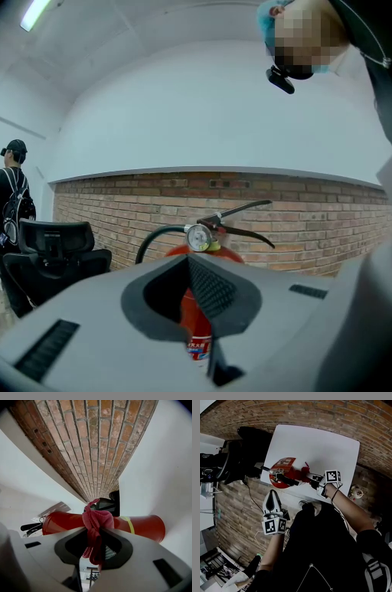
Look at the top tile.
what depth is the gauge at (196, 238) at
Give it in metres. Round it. approx. 0.15 m
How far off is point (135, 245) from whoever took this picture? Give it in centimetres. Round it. approx. 70 cm
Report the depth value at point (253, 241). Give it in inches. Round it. approx. 23 in
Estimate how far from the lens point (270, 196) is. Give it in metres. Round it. approx. 0.61 m
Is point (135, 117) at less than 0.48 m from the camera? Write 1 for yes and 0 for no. 0
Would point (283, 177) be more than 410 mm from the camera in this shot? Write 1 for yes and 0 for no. 1
